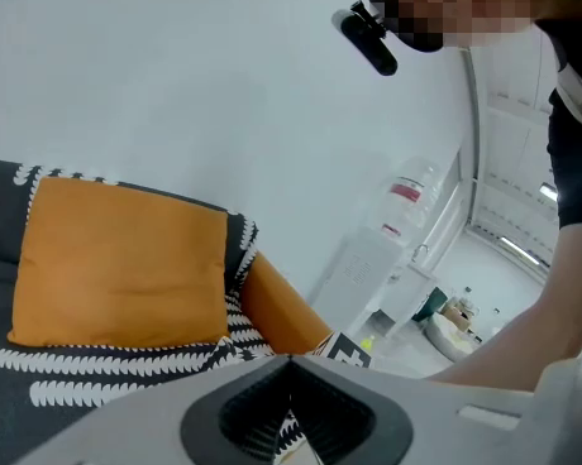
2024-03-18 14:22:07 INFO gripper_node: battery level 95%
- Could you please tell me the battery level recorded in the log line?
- 95%
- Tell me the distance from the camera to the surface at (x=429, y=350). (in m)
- ~1.83 metres.
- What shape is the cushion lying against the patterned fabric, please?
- It is roughly rectangular.
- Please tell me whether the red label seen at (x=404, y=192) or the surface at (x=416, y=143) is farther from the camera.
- The surface at (x=416, y=143).
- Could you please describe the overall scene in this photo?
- The photo shows an indoor space with an orange cushion resting on dark fabric with white patterns, against a pale wall. Further back there is a water dispenser with a large bottle on top, and a bright room beyond it. Part of a person's arm is visible on the right, and dark gripper parts appear at the bottom.
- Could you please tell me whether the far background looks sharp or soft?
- Somewhat soft.
